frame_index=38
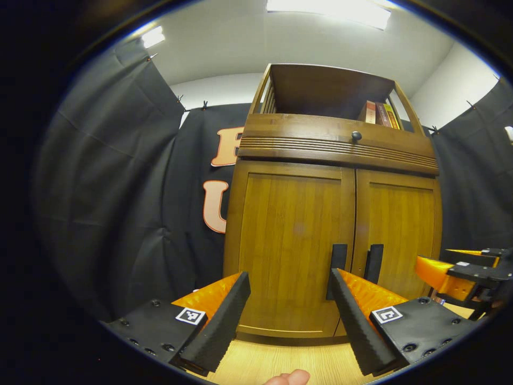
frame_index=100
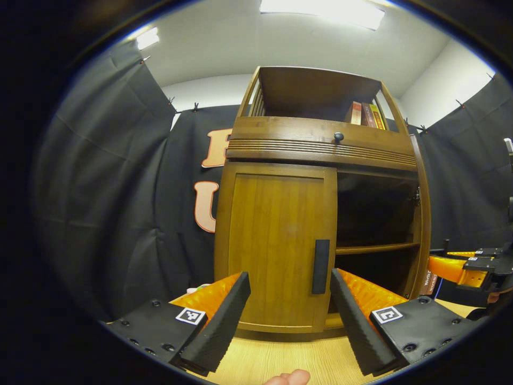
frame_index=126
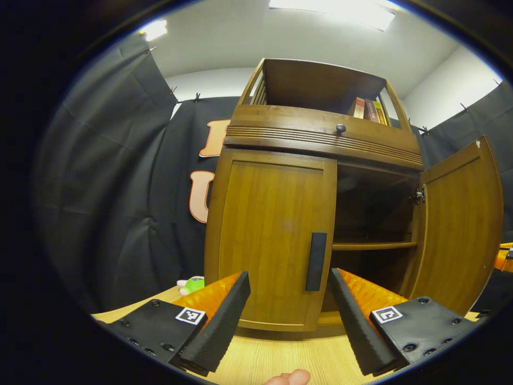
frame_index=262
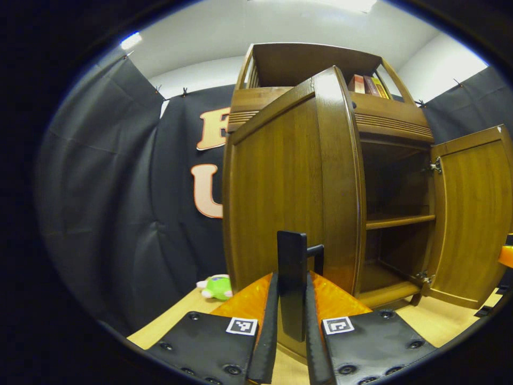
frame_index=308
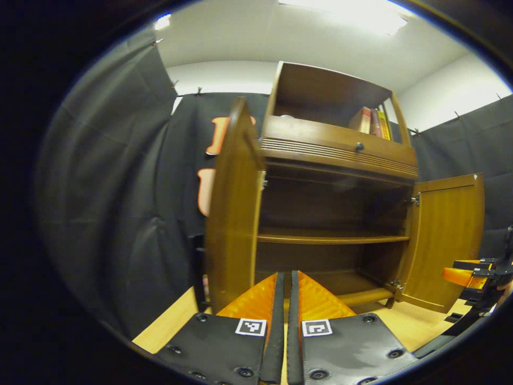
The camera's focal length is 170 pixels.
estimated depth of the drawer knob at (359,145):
422mm
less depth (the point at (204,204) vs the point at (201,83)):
the point at (204,204)
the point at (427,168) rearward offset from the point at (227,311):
720mm
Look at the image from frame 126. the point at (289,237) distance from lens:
357mm
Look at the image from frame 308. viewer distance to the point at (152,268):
784mm
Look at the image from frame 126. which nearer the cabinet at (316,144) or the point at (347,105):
the cabinet at (316,144)
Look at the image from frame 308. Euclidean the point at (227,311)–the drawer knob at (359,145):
527mm
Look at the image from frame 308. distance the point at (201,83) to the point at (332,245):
1894mm
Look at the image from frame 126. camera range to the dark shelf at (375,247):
322mm
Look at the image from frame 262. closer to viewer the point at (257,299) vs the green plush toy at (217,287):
the point at (257,299)
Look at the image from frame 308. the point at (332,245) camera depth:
780mm
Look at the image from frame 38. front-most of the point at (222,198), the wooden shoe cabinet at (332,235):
the wooden shoe cabinet at (332,235)
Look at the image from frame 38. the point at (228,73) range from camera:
2104mm
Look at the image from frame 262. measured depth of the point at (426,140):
269mm
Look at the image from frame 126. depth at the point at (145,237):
840mm
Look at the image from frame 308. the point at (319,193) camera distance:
780mm
